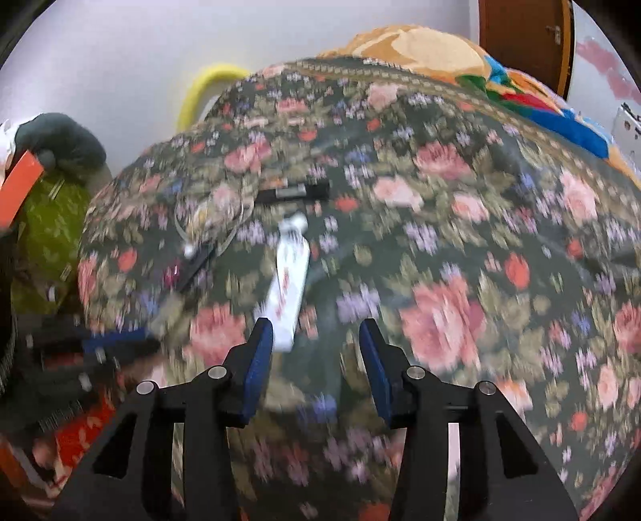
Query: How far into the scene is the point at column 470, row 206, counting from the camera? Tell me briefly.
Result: Approximately 7.0in.
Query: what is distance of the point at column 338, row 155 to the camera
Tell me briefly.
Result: Estimated at 10.2in.
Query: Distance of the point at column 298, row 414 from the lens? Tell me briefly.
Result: Roughly 4.9in from the viewpoint.
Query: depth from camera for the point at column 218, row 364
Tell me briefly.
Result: 6.0in or so.
